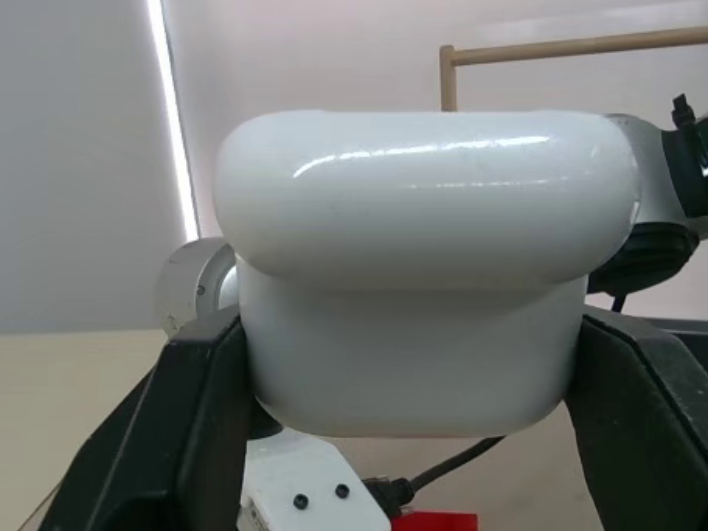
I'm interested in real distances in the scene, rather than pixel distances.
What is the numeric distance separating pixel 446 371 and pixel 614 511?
28 mm

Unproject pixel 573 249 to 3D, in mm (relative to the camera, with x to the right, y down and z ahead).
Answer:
(26, -2, 73)

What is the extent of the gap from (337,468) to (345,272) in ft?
0.56

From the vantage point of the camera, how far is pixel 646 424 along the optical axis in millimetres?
70

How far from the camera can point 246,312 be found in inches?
3.56

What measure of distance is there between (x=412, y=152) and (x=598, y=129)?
0.02m

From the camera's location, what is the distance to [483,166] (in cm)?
7.3

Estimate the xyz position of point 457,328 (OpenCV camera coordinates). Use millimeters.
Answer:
(14, 9, 86)

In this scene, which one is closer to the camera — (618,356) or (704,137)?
(618,356)

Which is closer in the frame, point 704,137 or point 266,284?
point 266,284

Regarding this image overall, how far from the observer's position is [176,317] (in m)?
0.28

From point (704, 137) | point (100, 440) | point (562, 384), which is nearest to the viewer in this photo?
point (100, 440)

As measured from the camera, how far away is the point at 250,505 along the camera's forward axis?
0.21 metres

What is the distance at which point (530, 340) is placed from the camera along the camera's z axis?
3.40 inches

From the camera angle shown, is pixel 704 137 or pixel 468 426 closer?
pixel 468 426

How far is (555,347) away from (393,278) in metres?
0.03

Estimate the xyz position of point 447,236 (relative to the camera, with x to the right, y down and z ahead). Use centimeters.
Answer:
(1.1, -0.3, 7.3)

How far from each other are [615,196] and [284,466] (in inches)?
7.27

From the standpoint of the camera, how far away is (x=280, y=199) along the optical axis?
0.07m

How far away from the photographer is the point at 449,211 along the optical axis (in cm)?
7.2

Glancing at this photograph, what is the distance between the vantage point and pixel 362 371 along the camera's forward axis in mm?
90

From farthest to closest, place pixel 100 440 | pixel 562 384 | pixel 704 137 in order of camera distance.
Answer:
pixel 704 137
pixel 562 384
pixel 100 440

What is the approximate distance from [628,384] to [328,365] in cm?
4.0
